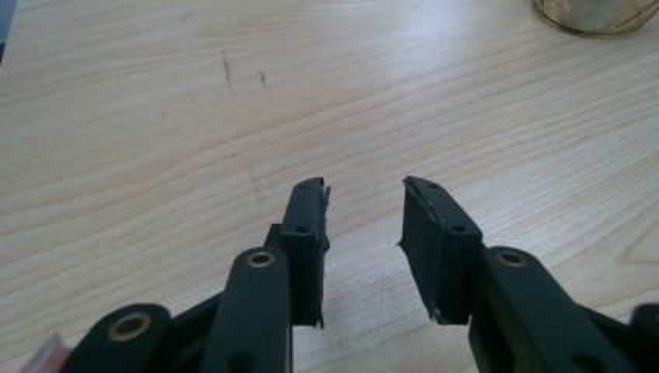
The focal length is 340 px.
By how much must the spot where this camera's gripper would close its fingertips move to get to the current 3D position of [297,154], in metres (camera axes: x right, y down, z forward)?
(-0.027, -0.024, 0.066)

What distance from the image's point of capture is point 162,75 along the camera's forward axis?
221 millimetres

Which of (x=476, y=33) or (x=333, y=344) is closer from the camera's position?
(x=333, y=344)

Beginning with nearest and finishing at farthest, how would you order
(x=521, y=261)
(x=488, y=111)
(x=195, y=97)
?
(x=521, y=261) → (x=488, y=111) → (x=195, y=97)

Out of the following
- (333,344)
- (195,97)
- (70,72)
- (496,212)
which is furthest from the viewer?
(70,72)

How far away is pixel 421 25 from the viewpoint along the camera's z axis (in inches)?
9.03

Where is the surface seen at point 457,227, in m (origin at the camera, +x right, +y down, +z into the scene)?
(0.029, 0.009, 0.077)

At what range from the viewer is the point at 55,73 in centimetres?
23.0

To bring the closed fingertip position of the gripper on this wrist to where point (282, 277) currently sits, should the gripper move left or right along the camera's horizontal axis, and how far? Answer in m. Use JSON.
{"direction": "left", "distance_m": 0.019}

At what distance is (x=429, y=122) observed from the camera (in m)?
0.184

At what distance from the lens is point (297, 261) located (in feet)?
0.254

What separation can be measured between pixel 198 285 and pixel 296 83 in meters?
0.128

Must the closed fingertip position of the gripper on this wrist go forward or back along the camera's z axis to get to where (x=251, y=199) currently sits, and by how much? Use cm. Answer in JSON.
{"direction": "forward", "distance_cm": 5.3}

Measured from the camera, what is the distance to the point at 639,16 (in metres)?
0.200

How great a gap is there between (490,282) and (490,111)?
0.472 feet

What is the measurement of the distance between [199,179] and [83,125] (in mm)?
92

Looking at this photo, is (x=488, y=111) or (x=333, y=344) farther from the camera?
(x=488, y=111)

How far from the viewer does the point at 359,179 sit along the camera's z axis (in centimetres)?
16.8

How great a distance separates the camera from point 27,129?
203 mm

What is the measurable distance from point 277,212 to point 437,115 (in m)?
0.102

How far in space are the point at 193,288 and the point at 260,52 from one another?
157 mm

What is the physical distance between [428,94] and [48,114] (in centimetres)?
23.3

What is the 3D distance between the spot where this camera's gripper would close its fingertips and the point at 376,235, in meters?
0.043

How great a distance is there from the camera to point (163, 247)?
0.513 feet

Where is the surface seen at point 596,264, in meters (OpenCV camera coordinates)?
(0.110, 0.032, 0.138)

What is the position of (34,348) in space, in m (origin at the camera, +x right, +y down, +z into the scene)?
(-0.120, 0.066, 0.137)

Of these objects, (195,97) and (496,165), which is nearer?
(496,165)
